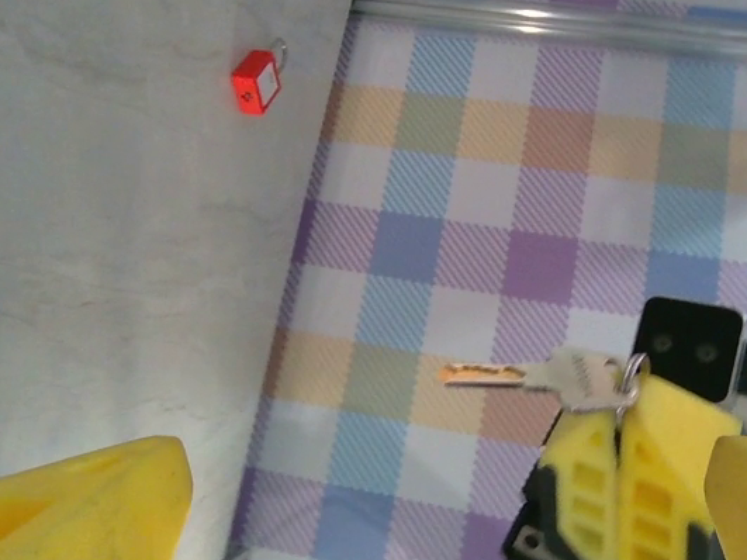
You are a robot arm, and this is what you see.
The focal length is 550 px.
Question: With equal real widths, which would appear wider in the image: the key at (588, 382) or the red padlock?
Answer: The key

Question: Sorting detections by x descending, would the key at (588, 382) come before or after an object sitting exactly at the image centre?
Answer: Before

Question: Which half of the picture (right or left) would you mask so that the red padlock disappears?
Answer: Left

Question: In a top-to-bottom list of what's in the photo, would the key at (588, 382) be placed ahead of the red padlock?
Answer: No

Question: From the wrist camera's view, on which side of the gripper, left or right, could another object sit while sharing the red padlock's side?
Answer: Left

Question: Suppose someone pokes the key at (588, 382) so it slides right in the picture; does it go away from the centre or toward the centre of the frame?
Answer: Away from the centre

